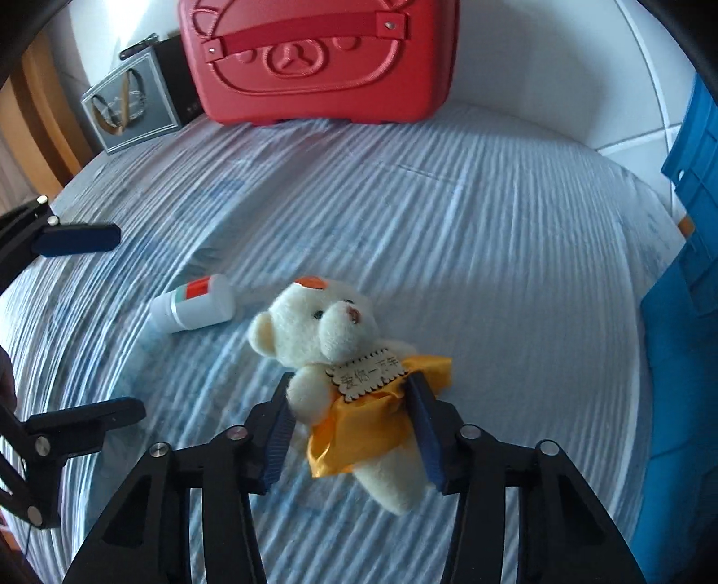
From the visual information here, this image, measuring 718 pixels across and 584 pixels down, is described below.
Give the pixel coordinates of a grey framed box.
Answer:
[130,108]

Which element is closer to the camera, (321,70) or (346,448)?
(346,448)

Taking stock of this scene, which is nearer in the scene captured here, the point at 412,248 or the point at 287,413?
the point at 287,413

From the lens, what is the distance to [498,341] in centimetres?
13.9

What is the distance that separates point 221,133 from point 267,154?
12.6 cm

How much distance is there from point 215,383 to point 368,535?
0.112 metres

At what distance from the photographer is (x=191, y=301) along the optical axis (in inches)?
5.24

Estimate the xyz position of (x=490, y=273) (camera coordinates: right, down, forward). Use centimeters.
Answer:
(8.7, -2.1, 16.0)

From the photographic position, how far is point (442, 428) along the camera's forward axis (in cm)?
7.7

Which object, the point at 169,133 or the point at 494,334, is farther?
the point at 169,133

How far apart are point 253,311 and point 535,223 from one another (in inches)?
8.65

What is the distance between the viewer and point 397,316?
0.150 meters

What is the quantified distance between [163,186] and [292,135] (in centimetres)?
15.7

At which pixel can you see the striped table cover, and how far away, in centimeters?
(449, 216), 18.6 centimeters

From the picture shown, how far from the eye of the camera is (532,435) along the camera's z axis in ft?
0.368

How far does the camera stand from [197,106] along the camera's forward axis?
0.332 m

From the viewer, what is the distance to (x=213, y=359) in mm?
142

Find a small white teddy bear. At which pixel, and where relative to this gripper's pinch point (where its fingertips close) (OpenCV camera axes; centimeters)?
[332, 333], offset (-0.8, -2.7, -3.0)

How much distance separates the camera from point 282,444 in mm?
83

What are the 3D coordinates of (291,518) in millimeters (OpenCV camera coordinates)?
(-29, 101, 101)
